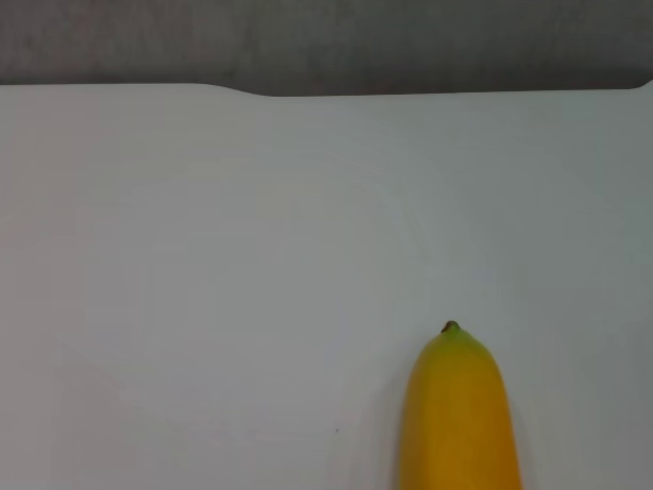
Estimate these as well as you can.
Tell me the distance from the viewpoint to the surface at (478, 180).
~402 millimetres
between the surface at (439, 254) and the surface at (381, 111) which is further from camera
The surface at (381, 111)
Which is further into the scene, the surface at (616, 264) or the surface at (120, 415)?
The surface at (616, 264)
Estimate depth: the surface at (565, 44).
~493 millimetres
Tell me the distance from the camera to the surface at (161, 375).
~282 millimetres
